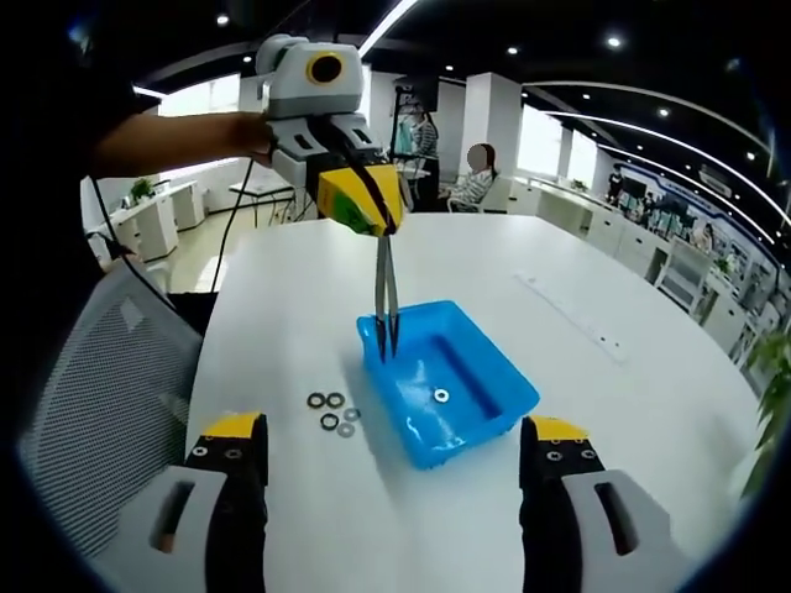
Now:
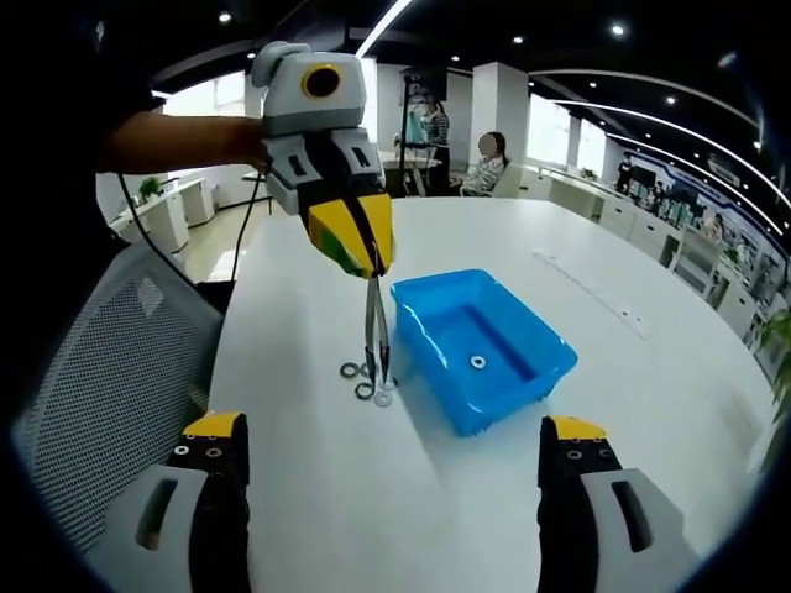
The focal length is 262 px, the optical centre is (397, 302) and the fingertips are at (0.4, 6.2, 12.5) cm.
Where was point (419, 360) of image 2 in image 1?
[383, 392]
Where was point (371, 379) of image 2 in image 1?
[336, 409]
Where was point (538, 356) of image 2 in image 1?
[502, 392]
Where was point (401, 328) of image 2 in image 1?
[367, 359]
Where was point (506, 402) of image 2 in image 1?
[465, 438]
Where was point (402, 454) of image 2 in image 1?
[362, 483]
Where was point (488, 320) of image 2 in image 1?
[456, 351]
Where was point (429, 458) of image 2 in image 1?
[388, 488]
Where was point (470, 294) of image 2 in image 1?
[439, 325]
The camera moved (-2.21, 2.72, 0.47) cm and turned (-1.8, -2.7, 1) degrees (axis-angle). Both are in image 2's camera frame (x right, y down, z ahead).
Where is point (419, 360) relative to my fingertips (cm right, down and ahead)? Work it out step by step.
Match in image 1: (383, 392)
Lens distortion: too large to triangulate
Estimated depth: about 24.4 cm
Right of the camera = (x - centre x) * depth / focal length = (419 - 397) * 24.4 / 262 = 2.0 cm
Down from the camera = (y - centre y) * depth / focal length = (360 - 302) * 24.4 / 262 = 5.4 cm
Offset = (right, down, depth) - fingertips = (2.0, 5.4, 24.4) - (0.4, 6.2, 12.5) = (1.6, -0.8, 11.9) cm
Between the fingers? no
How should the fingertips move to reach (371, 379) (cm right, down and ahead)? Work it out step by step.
Match in image 1: (336, 409)
Lens distortion: too large to triangulate
Estimated depth: about 20.0 cm
Right of the camera: about -2.1 cm
Down from the camera: about 6.1 cm
Offset = (right, down, depth) - fingertips = (-2.1, 6.1, 20.0) - (0.4, 6.2, 12.5) = (-2.5, -0.1, 7.5) cm
Between the fingers? no
